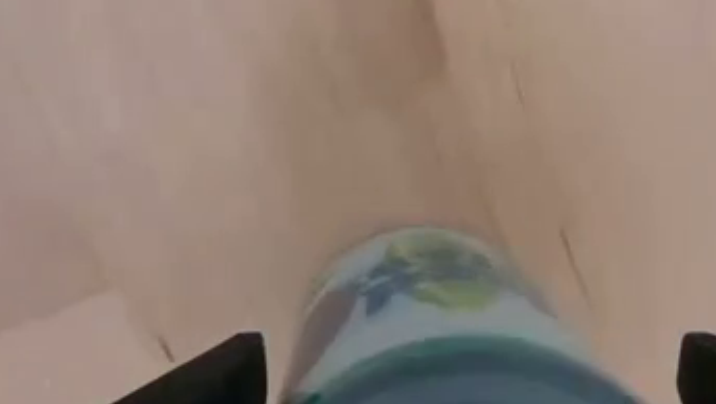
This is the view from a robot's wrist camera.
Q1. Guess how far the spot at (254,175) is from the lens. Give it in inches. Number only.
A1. 6.3

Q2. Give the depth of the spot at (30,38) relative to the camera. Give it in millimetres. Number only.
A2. 157

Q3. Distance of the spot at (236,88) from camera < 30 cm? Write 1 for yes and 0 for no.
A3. 1

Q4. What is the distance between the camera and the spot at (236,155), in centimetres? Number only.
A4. 16.0

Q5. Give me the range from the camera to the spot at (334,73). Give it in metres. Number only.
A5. 0.158

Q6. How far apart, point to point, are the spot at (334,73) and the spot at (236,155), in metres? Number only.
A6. 0.029

